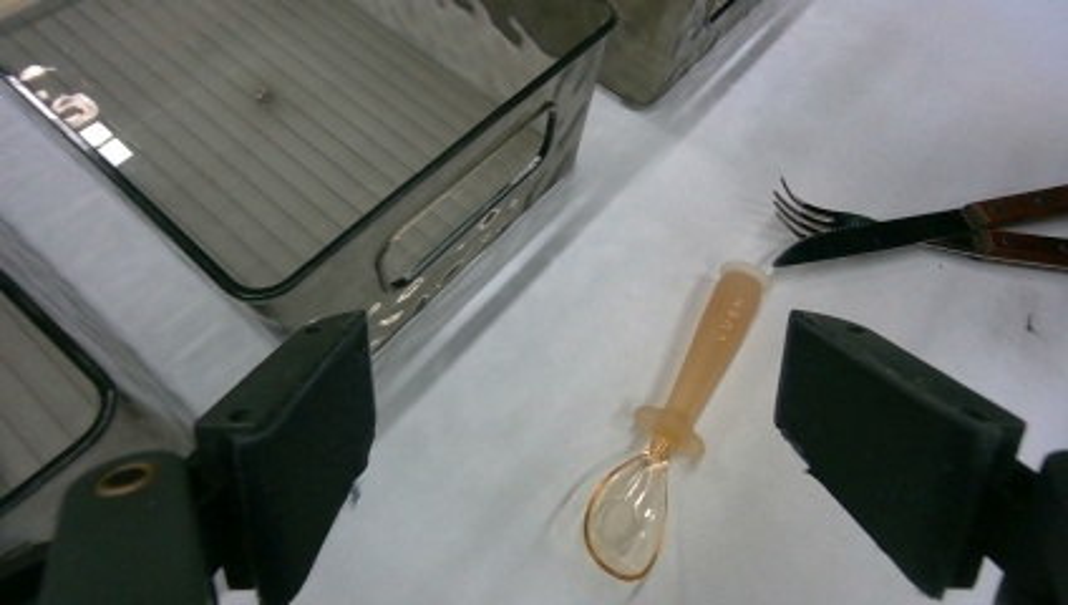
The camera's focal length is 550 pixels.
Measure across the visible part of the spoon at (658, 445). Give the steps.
Real span ≈ 12.8 cm
Endpoints: (605, 571), (737, 263)
Apparent span = √((737 − 605)² + (571 − 263)²) = 335 px
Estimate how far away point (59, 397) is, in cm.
18.5
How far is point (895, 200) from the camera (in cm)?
26.1
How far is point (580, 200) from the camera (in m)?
0.24
